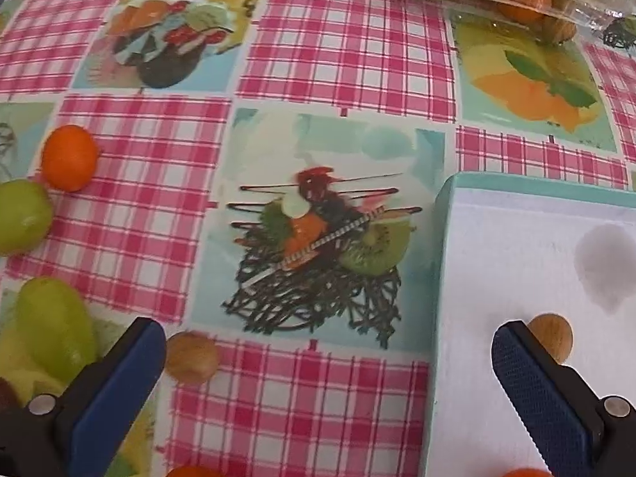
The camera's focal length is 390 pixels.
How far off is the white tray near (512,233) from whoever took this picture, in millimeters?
181 mm
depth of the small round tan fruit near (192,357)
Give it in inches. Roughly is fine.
6 in
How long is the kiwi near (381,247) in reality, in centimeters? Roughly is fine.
4 cm
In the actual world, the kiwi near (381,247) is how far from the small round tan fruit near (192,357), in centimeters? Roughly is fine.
10 cm
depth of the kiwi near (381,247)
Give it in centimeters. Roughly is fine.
18 cm
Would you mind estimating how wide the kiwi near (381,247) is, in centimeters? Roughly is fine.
2 cm
